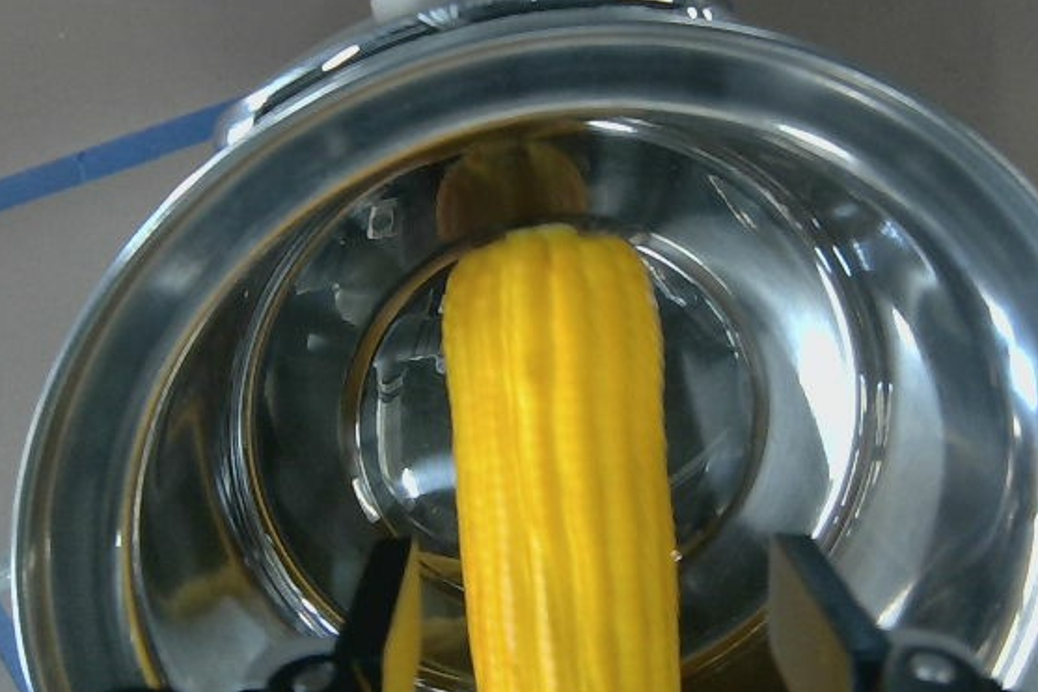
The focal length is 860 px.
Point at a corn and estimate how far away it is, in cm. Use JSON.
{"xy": [552, 340], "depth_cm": 20.5}
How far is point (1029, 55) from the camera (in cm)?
29.6
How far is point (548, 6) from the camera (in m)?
0.162
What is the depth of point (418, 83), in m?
0.158
